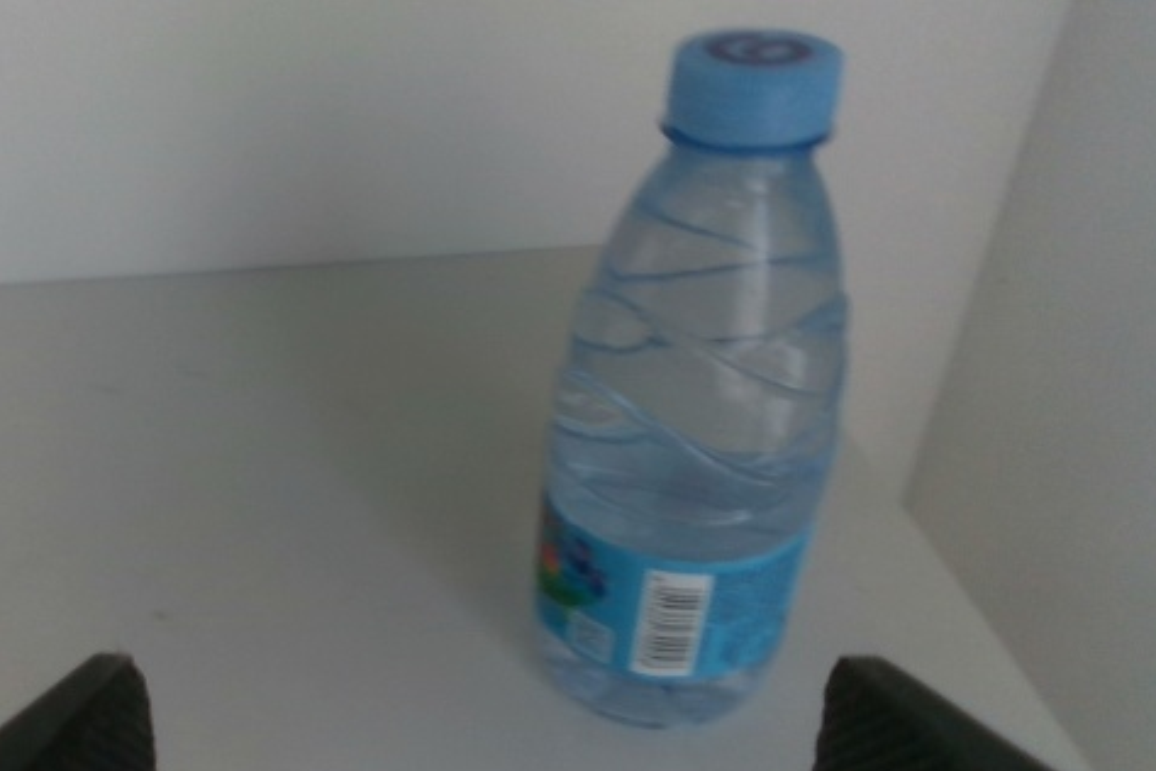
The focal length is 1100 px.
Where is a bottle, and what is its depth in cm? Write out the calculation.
Location: (657, 596)
Edges: (568, 356), (840, 397)
Span in pixels = √((840 - 568)² + (397 - 356)²) = 275 px
Physical span ≈ 5.8 cm
Distance = focal length · physical span / span in pixels = 1100 · 5.8 / 275 = 23.2 cm
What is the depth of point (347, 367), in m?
0.442
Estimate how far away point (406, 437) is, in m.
0.403
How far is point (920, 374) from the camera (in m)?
0.578
